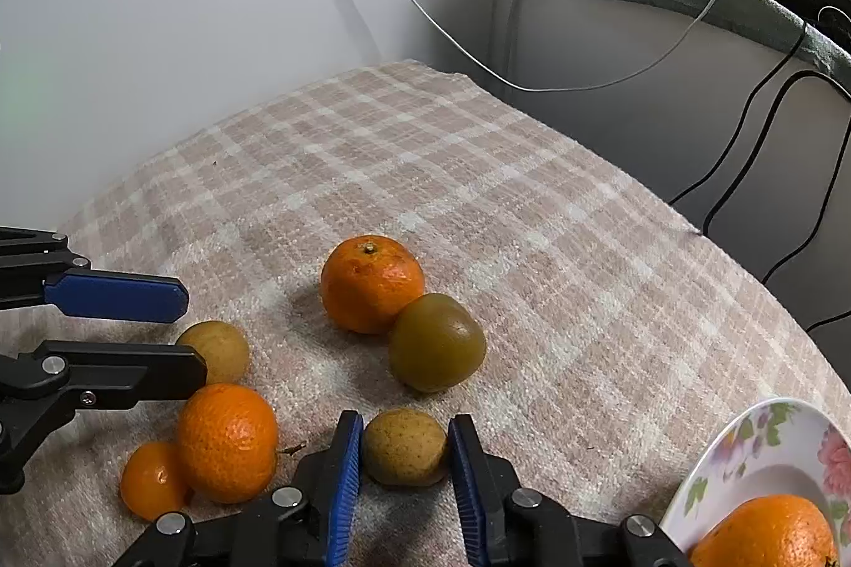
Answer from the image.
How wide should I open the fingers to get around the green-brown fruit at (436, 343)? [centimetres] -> Around 3.3cm, I'd say.
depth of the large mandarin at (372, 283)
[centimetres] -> 13.2cm, roughly.
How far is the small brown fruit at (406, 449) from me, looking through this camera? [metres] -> Somewhere near 0.105m.
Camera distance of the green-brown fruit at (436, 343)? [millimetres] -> Close to 122mm.
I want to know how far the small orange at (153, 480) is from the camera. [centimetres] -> Somewhere near 9.8cm.
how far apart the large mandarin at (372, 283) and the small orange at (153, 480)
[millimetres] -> Around 101mm, point to point.
